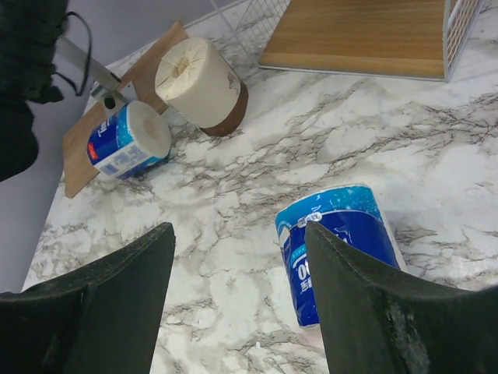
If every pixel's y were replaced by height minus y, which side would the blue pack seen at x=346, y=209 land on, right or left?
right
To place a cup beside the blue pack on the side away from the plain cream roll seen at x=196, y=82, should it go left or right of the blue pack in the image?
right
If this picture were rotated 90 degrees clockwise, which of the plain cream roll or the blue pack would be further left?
the blue pack
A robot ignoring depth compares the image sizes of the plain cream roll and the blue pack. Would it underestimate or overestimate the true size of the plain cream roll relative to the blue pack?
underestimate
